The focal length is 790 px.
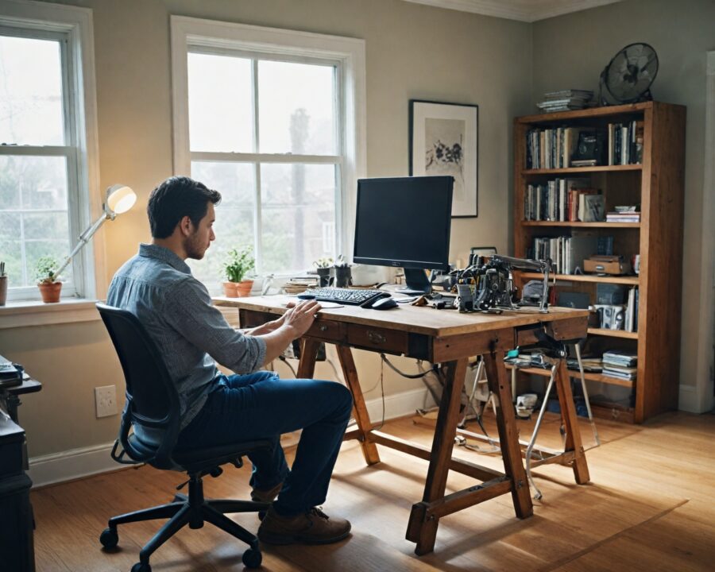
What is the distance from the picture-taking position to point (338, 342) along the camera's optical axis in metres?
3.12

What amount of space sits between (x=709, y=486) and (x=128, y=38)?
338 centimetres

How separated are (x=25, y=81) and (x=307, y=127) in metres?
1.52

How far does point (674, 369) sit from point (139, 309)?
11.4ft

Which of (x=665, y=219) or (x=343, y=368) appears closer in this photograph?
(x=343, y=368)

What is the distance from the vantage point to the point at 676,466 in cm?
382

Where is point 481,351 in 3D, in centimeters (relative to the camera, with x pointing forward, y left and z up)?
(295, -46, -25)

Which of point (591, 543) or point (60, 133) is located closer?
point (591, 543)

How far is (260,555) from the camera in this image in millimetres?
2746

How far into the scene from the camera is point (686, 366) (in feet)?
15.7

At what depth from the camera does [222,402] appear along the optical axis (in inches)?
104

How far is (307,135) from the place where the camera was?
177 inches

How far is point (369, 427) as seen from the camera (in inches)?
153

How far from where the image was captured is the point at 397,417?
480cm

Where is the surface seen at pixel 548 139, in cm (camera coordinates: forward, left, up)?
(500, -121, 93)

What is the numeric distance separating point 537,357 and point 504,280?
62.8 inches

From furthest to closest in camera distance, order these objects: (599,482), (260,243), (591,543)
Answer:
(260,243), (599,482), (591,543)

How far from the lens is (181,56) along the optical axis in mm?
3895

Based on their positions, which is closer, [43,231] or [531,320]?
[531,320]

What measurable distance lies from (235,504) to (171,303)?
907 mm

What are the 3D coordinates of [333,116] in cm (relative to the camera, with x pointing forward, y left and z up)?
(460, 14, 99)

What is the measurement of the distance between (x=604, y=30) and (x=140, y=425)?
12.7 feet

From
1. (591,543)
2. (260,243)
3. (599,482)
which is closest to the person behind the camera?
(591,543)
